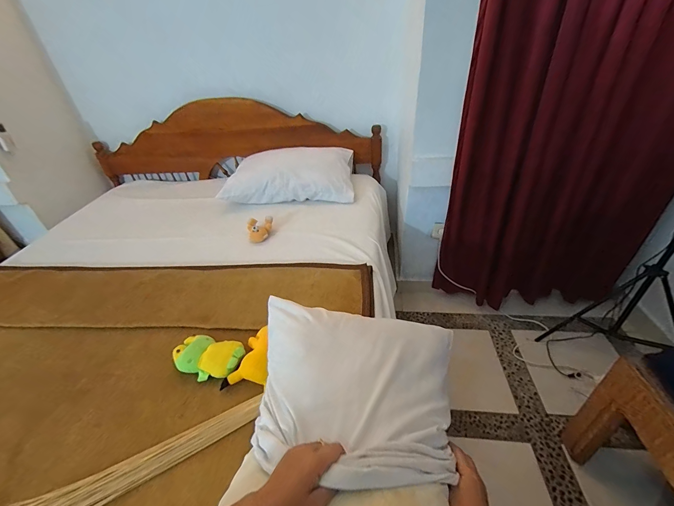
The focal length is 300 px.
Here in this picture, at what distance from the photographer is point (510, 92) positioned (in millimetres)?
1046

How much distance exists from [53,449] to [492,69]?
1.59m

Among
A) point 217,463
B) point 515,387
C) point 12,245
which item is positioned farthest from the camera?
point 12,245

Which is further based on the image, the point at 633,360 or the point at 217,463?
the point at 633,360

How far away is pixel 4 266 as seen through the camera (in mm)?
1361

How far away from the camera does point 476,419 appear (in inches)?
45.30

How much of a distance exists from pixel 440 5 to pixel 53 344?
5.399 ft

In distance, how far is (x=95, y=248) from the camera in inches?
57.61

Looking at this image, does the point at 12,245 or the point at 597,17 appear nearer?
the point at 597,17

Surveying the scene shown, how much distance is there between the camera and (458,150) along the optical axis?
1.20m

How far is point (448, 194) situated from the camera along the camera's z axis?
1343 millimetres

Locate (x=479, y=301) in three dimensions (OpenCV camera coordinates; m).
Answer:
(0.730, 0.246, 1.545)

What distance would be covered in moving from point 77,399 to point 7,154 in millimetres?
1653

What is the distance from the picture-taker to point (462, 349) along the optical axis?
4.645 ft

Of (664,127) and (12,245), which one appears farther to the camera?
(12,245)

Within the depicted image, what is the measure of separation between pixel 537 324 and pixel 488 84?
1113 mm

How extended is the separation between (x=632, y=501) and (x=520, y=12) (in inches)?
64.53

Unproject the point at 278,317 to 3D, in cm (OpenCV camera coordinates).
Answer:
(-13.6, 14.9, 69.7)

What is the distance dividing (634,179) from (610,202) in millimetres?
110

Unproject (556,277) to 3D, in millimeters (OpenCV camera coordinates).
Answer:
(1095, 123, 1508)

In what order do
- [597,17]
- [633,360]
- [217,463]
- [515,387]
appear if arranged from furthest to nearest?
[515,387] → [597,17] → [633,360] → [217,463]

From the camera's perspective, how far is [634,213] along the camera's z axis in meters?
1.26

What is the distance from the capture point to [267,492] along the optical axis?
396mm
